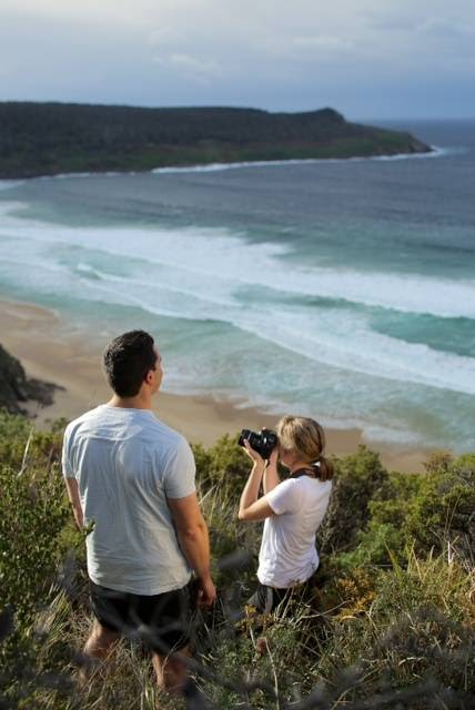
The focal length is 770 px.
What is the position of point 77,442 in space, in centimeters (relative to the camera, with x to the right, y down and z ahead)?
(-68, 37, 325)

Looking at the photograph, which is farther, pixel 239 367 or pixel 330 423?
pixel 239 367

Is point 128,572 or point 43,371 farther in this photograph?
point 43,371

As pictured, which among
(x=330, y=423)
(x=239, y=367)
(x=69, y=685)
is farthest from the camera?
(x=239, y=367)

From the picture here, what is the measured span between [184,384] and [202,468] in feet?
30.2

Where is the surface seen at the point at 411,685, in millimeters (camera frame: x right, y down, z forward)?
(707, 1344, 3139)

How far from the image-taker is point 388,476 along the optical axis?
7.13m

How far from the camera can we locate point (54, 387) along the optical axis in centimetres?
1577

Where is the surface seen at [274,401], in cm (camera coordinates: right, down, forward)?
(72, 89, 1485)

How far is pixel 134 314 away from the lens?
20.6m

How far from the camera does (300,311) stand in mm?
20609

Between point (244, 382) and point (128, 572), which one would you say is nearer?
point (128, 572)

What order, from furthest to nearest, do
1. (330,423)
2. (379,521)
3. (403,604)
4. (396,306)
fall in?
(396,306) > (330,423) > (379,521) > (403,604)

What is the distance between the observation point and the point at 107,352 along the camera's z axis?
126 inches

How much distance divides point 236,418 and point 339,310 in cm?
741

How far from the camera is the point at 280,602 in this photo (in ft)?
12.5

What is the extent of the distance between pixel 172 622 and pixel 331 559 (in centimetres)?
168

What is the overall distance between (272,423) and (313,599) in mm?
9755

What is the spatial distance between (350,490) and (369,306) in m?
14.9

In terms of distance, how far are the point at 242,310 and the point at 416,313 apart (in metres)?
4.64

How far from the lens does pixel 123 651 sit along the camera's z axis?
3.41 meters

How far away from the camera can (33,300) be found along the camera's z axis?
22.5m

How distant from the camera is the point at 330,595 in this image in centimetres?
393
